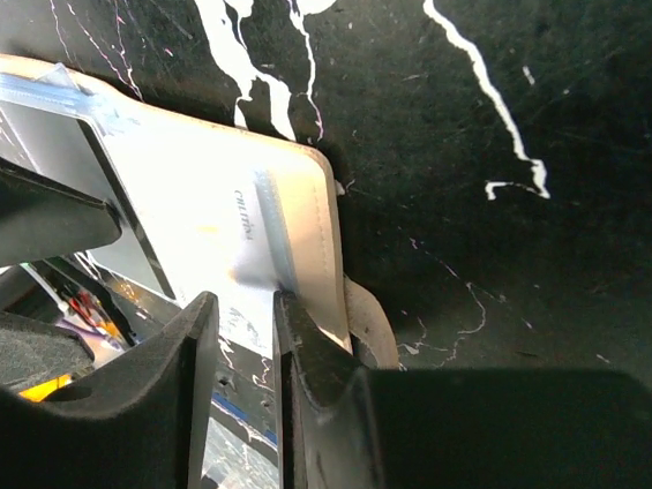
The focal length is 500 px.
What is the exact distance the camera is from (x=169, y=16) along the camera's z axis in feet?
0.35

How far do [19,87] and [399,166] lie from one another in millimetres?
139

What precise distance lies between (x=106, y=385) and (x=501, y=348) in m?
0.08

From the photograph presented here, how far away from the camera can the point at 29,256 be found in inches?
6.77

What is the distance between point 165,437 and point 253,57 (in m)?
0.07

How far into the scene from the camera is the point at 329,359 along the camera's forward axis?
0.09 m

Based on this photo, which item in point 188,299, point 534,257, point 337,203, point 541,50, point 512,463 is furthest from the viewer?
point 188,299

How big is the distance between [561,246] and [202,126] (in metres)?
0.08

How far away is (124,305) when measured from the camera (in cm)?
33.4

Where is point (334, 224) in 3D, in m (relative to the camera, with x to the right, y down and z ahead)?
(0.001, -0.005, 0.115)

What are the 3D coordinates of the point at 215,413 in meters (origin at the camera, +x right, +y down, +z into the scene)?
(-0.079, 0.120, 0.349)

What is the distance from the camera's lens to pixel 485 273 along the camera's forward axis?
0.10m

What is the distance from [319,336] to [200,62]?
0.07 m

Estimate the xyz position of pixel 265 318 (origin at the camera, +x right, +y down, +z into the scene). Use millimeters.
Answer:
(-20, 25, 165)

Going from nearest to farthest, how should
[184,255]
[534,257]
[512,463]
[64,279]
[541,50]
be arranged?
[512,463], [541,50], [534,257], [184,255], [64,279]

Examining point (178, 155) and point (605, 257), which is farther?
point (178, 155)

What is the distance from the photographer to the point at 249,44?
3.84 inches

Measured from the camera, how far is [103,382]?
75 mm

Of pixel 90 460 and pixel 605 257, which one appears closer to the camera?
pixel 90 460

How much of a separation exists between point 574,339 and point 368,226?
4.5cm

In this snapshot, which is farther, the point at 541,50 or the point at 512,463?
the point at 541,50

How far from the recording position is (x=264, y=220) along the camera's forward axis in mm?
128

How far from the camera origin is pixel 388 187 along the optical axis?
10.1cm
